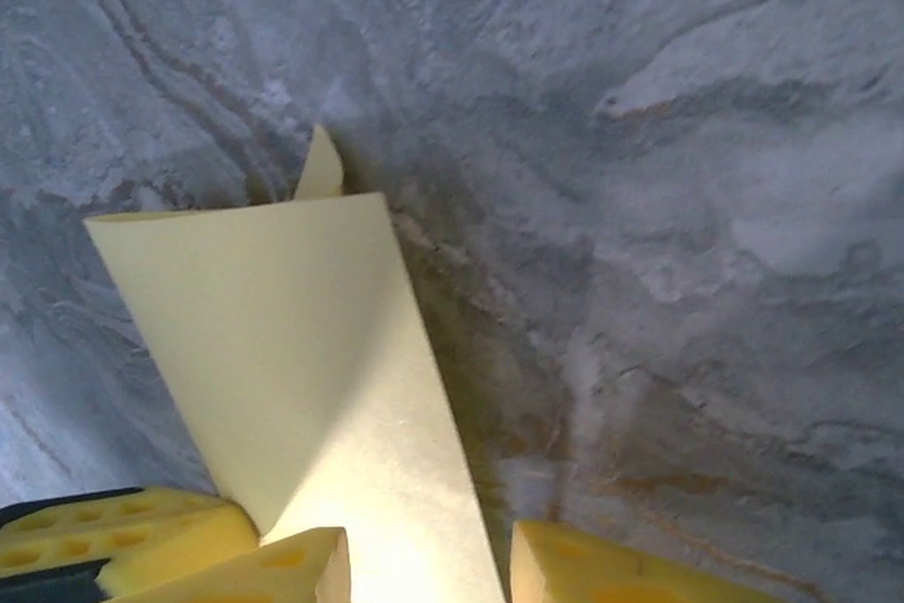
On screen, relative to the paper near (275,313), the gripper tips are lower.
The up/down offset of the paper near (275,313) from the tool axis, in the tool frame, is 2.5 centimeters up.
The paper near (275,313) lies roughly 5.1 centimeters from the fingertips.
